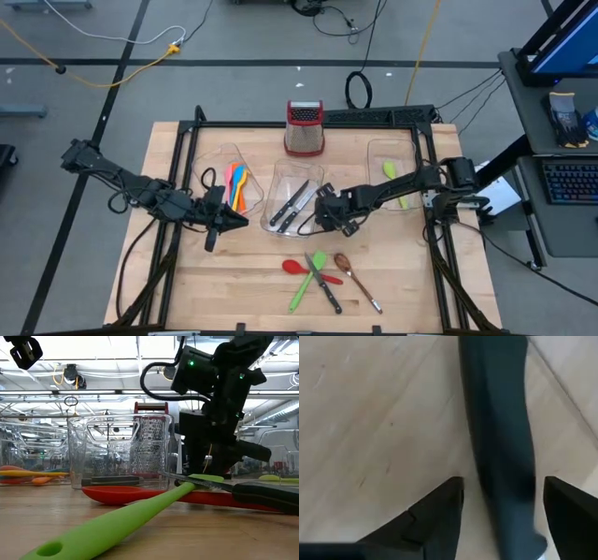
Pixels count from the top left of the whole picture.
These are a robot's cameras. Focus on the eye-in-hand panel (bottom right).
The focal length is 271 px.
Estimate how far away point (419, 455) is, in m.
0.10
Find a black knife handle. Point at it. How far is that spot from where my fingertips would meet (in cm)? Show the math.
Where the fingertips would meet: pixel (500, 486), depth ≈ 10.9 cm
Black knife handle: pixel (493, 440), depth ≈ 9.8 cm
Forward = object depth - fingertip depth = 9.8 - 10.9 = -1.1 cm
Right of the fingertips ≈ -0.4 cm
Down from the fingertips ≈ -1.9 cm
Straight-line distance = √(forward² + right² + down²) = √((-1.1)² + (-0.4)² + (-1.9)²) = 2.2 cm
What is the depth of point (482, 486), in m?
0.11
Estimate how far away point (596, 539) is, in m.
0.07
